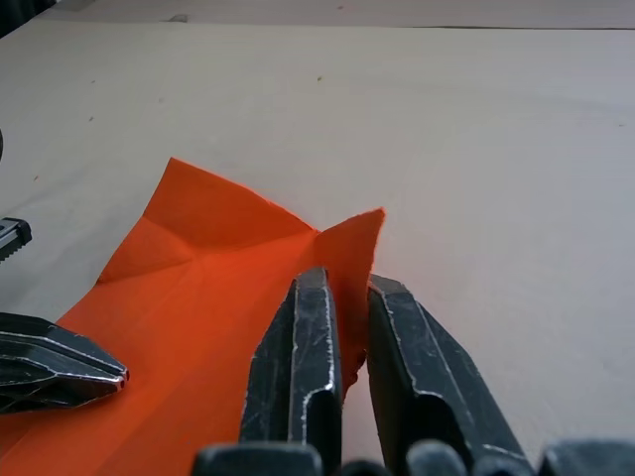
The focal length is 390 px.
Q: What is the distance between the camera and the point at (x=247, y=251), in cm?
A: 15.7 cm
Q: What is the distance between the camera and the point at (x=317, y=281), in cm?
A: 8.5 cm
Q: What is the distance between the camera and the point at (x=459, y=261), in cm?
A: 13.9 cm
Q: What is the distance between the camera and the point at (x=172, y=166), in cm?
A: 17.2 cm
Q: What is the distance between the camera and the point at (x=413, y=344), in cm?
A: 6.7 cm
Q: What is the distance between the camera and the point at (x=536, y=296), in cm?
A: 12.5 cm
